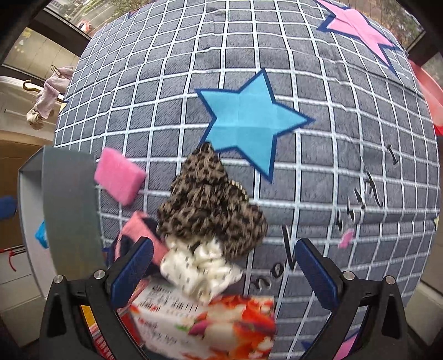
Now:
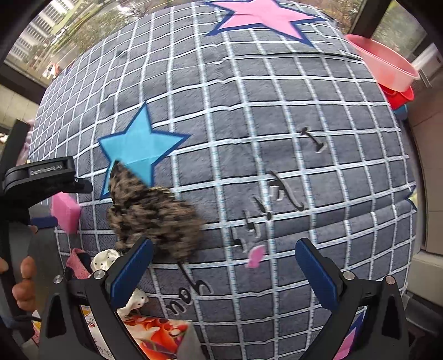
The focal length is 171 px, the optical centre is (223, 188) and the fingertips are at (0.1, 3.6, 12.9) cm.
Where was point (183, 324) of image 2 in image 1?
[269, 300]
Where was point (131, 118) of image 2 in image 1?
[246, 80]
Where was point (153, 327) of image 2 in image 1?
[238, 305]
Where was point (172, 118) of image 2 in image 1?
[296, 97]
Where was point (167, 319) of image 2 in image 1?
[249, 296]
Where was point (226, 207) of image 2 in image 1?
[338, 192]
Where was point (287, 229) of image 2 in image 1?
[370, 220]
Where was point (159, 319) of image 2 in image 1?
[239, 296]
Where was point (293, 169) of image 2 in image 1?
[379, 174]
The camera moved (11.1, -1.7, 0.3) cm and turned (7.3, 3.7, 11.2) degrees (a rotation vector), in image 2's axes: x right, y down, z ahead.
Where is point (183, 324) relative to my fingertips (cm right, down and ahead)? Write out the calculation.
Match in image 1: (269, 300)
Lens distortion: too large to triangulate
Estimated depth ≈ 14.5 cm
Right of the camera ≈ -4.5 cm
Down from the camera ≈ 15.4 cm
From the fingertips = (right, down, depth) − fingertips = (-4.5, 15.4, 14.5) − (0.1, 3.6, 12.9) = (-4.6, 11.8, 1.6) cm
Between the fingers? no
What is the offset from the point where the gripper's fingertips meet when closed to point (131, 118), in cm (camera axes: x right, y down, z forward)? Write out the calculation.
Match in image 1: (246, 80)
Lens distortion: too large to triangulate
Estimated depth ≈ 18.3 cm
Right of the camera ≈ -11.8 cm
Down from the camera ≈ -9.0 cm
From the fingertips = (right, down, depth) − fingertips = (-11.8, -9.0, 18.3) − (0.1, 3.6, 12.9) = (-11.9, -12.6, 5.4) cm
Between the fingers? no
